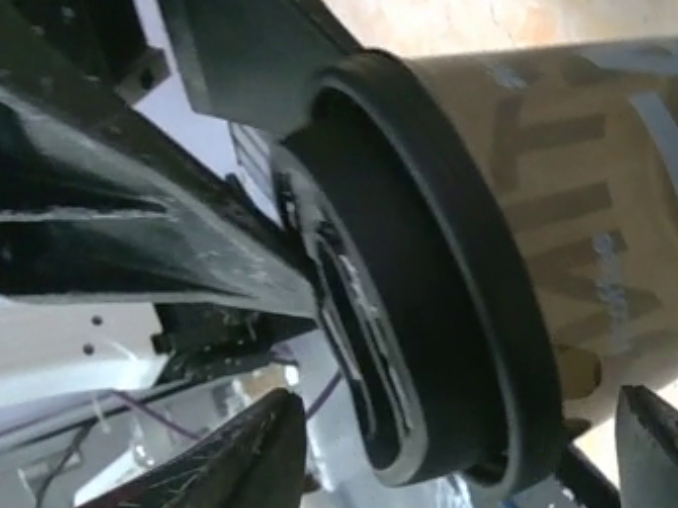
[request] What is the distance between the camera and pixel (107, 331)? Say it as you would aloud.
[reply] fifty-six centimetres
[request] Of the two, pixel (673, 222) and pixel (99, 38), which is closest to the camera?
[reply] pixel (673, 222)
[request] Which is farther out, pixel (259, 220) or pixel (394, 113)?
[reply] pixel (259, 220)
[request] Please report the distance between the lens and pixel (418, 331). Say it as you would aloud.
[reply] thirteen centimetres
[request] Range to pixel (542, 157)? Say it as you would aloud.
[reply] fourteen centimetres
